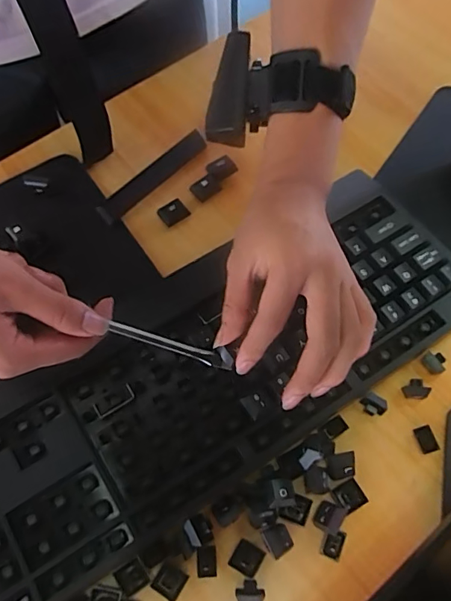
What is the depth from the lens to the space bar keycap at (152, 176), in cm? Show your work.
Edges: (103, 217), (202, 136)
Actual size parallel to the image plane ≈ 11.1 cm
Apparent size = √((202 - 103)² + (217 - 136)²) = 128 px
Focal length ≈ 470 px
Distance from the camera = focal length · actual size / apparent size = 470 · 11.1 / 128 = 40.8 cm
